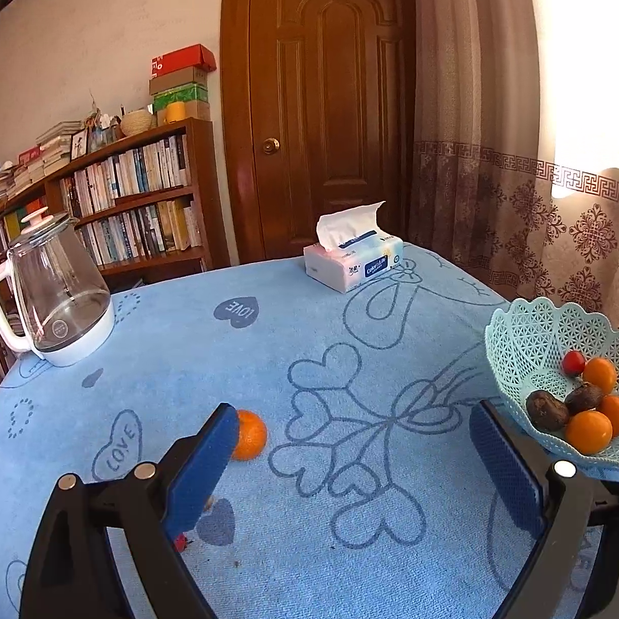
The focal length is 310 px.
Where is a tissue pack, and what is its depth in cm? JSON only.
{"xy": [355, 263], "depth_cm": 42.0}
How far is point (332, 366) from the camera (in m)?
0.306
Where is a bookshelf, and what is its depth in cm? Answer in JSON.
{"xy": [119, 207], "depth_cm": 96.1}
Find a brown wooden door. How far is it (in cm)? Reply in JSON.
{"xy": [327, 121], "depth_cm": 112.0}
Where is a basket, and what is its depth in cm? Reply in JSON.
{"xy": [535, 334], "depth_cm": 30.4}
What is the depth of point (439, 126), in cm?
85.2
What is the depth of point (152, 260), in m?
1.110
